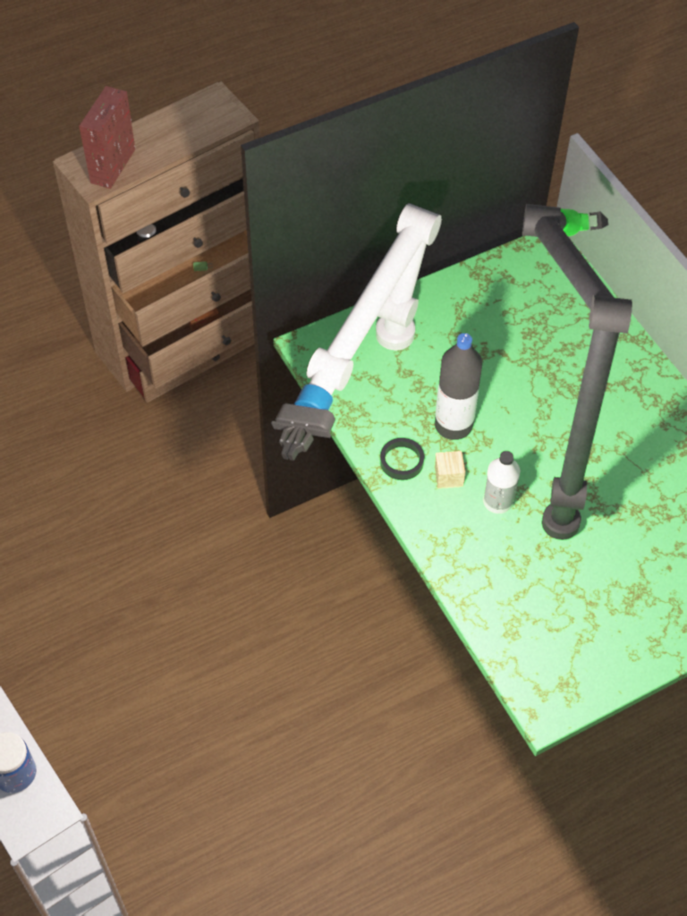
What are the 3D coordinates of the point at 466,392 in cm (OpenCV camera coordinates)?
(26.2, -14.0, 305.8)

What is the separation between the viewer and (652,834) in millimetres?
3669

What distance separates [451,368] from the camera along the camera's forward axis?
9.880 ft

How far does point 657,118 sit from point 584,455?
2611 millimetres

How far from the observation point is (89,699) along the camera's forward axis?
3857 mm

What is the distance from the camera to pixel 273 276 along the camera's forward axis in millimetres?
3304

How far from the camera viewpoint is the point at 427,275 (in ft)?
11.827

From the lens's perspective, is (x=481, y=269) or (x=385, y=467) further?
(x=481, y=269)

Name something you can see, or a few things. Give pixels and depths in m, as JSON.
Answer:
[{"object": "bottle", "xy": [501, 483], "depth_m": 3.005}, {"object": "block", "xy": [449, 470], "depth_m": 3.099}]

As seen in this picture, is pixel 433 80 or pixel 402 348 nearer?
pixel 433 80

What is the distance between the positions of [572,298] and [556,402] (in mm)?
311

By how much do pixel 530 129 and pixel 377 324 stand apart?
58.1cm

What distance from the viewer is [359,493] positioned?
4.221 metres

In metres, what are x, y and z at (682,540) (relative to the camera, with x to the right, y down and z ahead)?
(0.727, 0.177, 3.072)

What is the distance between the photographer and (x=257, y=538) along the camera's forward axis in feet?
13.562

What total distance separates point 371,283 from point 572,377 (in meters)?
0.541

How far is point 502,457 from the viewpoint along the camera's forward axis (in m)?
2.975

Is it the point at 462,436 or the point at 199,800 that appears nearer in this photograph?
the point at 462,436
